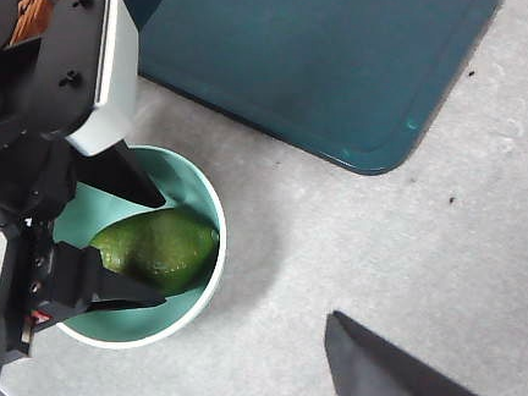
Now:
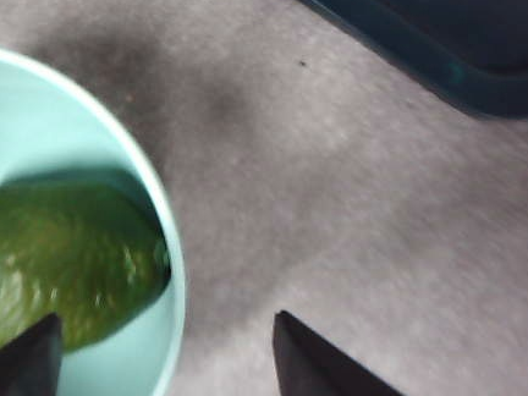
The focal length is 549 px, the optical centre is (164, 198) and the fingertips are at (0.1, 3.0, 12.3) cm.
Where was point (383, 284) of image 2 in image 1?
[333, 260]
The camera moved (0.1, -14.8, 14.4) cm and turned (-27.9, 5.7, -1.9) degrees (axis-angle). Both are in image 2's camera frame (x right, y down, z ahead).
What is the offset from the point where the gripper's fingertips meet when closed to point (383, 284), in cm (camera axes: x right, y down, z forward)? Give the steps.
In image 1: (333, 260)
Lens distortion: small
Without the rotation = (333, 260) rotated by (27.9, -5.7, 1.9) degrees = (285, -11)
Disparity in y = -11 - 284 = -295 px
Pixels from centre = -11 - 198 = -209 px
Depth = (focal length * move down - pixels from centre * move ahead) / disparity = (549 * (-14.8) - (-209) * 14.4) / (-295) = (-8125.2 - (-3009.6)) / (-295) = -5115.6 / (-295) = 17.3 cm
Right of the camera = (x - centre x) * depth / focal length = (383 - 164) * 17.3 / 549 = 6.9 cm
Down from the camera = (y - centre y) * depth / focal length = (284 - 198) * 17.3 / 549 = 2.7 cm
From the fingertips = (right, down, depth) - fingertips = (6.9, 2.7, 17.3) - (0.1, 3.0, 12.3) = (6.8, -0.3, 5.0) cm
Between the fingers? no
